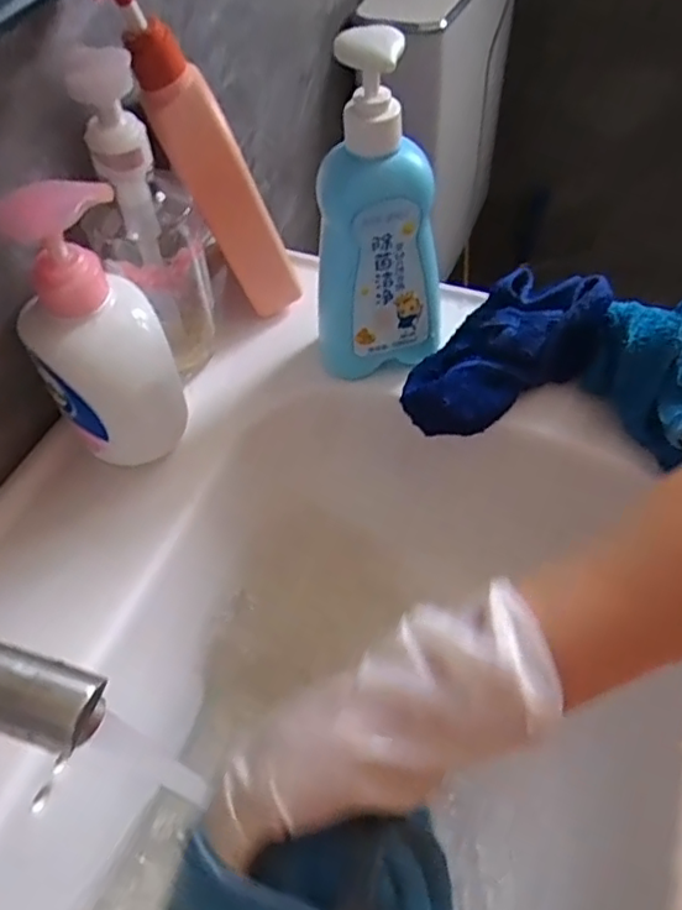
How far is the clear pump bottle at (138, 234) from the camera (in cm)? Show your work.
Edges: (67, 55), (204, 366)
Actual span ≈ 20.9 cm
Span in the image = √((204 - 67)² + (366 - 55)²) = 340 px
Focal length ≈ 690 px
Distance from the camera = focal length × actual span / span in the image = 690 × 20.9 / 340 = 42.4 cm
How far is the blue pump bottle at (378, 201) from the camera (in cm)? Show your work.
Edges: (369, 24), (378, 370)
Actual span ≈ 20.8 cm
Span in the image = √((378 - 369)² + (370 - 24)²) = 346 px
Distance from the camera = focal length × actual span / span in the image = 690 × 20.8 / 346 = 41.5 cm
